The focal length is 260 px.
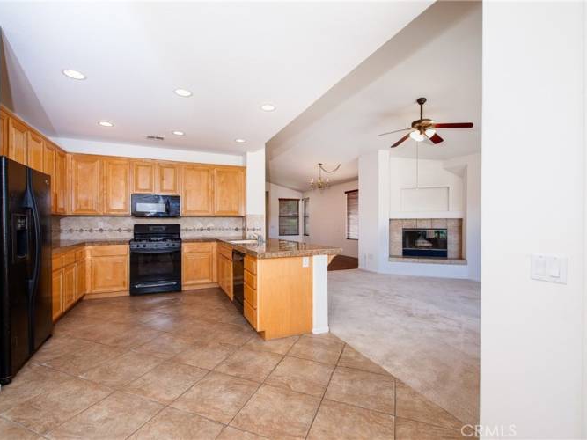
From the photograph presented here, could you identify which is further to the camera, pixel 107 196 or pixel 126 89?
pixel 107 196

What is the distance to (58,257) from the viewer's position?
2976 mm

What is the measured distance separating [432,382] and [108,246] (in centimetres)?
436

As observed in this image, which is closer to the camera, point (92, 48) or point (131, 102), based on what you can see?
point (92, 48)

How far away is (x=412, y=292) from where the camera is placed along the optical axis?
4552 millimetres

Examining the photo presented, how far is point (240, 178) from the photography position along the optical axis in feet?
16.3

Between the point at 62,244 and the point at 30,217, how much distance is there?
2355 mm

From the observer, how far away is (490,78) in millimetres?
1200

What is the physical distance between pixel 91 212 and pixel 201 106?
2.65 metres

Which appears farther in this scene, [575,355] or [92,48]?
[92,48]

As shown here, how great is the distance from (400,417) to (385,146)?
5.08m

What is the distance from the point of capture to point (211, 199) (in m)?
4.80

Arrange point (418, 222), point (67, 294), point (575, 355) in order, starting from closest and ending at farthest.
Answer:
point (575, 355)
point (67, 294)
point (418, 222)

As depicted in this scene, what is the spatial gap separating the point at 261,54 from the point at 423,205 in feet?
17.7

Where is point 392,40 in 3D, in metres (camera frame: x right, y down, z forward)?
(0.85, -1.57, 2.33)

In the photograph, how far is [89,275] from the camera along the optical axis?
12.5ft

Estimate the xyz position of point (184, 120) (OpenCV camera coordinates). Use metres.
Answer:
(-1.42, -1.30, 3.38)

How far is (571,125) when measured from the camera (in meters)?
0.97

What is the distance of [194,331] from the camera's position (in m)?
2.83

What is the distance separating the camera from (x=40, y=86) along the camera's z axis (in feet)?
8.17

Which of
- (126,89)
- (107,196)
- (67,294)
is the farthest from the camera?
(107,196)

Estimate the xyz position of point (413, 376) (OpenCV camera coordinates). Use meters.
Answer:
(0.92, 1.21, 2.08)

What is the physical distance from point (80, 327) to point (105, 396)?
5.09 ft
